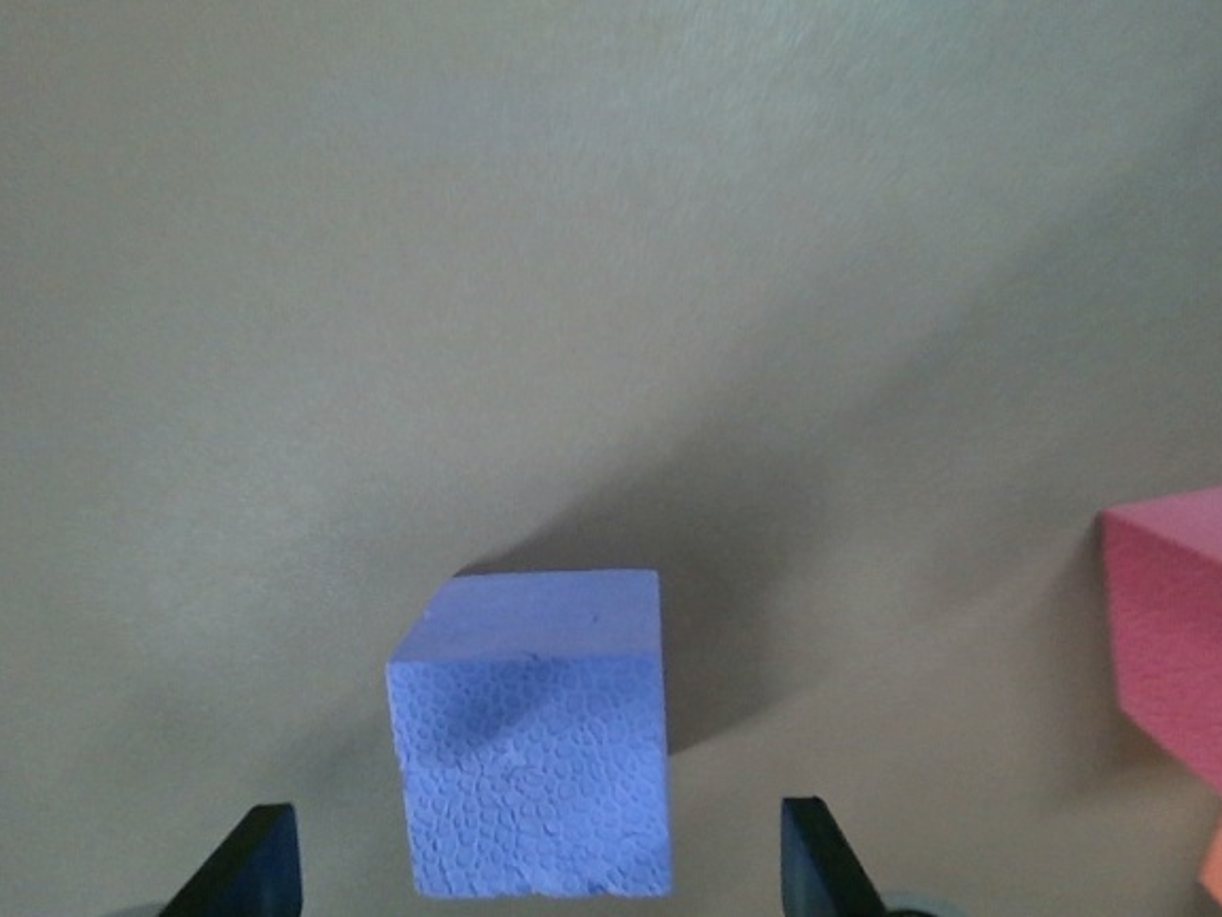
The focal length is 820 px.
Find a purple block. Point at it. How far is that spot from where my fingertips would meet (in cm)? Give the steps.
Where the fingertips would meet: at (543, 811), depth ≈ 16.4 cm
Purple block: at (529, 716), depth ≈ 15.9 cm
Ahead = object depth − fingertip depth = 15.9 − 16.4 = -0.5 cm
Right of the fingertips ≈ -0.2 cm
Down from the fingertips ≈ -2.0 cm
Total distance = √(ahead² + right² + down²) = √((-0.5)² + (-0.2)² + (-2.0)²) = 2.1 cm
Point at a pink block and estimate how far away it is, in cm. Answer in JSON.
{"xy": [1189, 557], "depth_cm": 18.4}
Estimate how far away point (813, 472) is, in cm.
21.5
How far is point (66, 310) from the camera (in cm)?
21.6
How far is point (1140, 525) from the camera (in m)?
0.200
